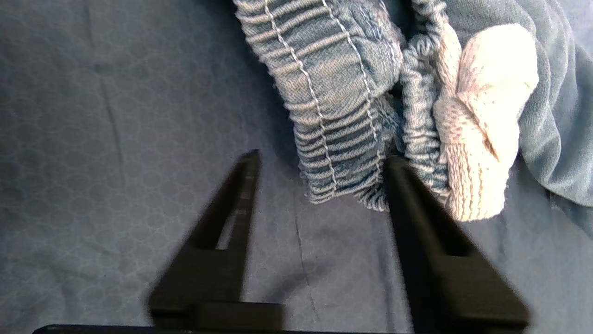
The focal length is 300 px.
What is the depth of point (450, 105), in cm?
12.8
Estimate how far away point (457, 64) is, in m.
0.130
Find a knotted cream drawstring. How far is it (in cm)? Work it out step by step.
Location: (481, 125)
Edge pixels: (485, 218), (486, 28)
Size in the image = √((486 - 485)² + (218 - 28)²) = 190 px
Physical size ≈ 8.2 cm
Depth = focal length · physical size / size in the image = 300 · 8.2 / 190 = 12.9 cm
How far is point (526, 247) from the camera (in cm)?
25.0
